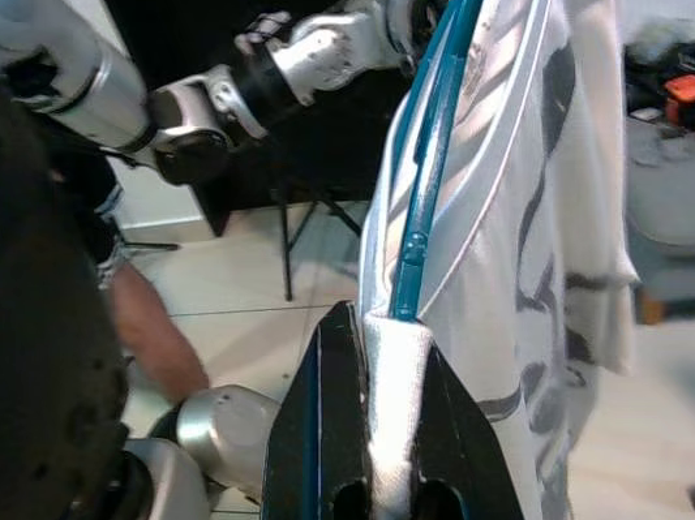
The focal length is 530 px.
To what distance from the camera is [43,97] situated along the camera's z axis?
0.31 m

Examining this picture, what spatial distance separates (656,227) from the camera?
0.89 meters

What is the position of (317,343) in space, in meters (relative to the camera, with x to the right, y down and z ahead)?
(-0.005, 0.014, 0.088)

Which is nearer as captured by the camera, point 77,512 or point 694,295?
point 77,512

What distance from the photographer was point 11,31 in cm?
26.9

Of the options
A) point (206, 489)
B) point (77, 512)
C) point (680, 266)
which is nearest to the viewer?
point (77, 512)

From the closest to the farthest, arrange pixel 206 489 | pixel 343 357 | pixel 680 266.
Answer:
pixel 343 357 → pixel 206 489 → pixel 680 266

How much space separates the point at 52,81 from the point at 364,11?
0.23 metres

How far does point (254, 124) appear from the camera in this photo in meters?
0.44

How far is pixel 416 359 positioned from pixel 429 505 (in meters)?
0.02

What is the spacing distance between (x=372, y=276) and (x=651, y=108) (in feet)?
3.51

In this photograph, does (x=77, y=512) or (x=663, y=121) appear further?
(x=663, y=121)

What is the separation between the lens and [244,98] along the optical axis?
42.4 cm

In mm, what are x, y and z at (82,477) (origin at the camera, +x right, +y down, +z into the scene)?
(-137, 113, 269)

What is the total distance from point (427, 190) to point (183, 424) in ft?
1.28

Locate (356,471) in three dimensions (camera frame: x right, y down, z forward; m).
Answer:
(0.001, 0.026, 0.066)

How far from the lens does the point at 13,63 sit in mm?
283

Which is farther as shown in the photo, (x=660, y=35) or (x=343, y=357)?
(x=660, y=35)

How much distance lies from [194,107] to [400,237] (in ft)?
1.18

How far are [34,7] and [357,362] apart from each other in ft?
1.00

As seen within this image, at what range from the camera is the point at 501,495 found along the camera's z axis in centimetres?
6.8

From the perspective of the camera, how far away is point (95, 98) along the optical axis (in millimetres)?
341

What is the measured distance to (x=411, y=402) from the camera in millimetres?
76
